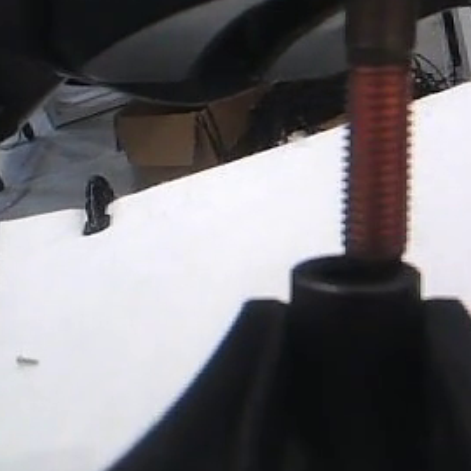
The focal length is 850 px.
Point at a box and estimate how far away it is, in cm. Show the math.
Location: (170, 143)
Opposite edges: (119, 148), (245, 132)
Apparent size = sqrt((245 - 119)^2 + (148 - 132)^2) = 127 px
Physical size: about 32.8 cm
Depth = focal length * physical size / apparent size = 850 * 32.8 / 127 = 219.5 cm
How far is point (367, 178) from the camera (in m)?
0.110
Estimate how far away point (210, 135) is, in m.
2.089
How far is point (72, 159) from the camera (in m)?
2.668
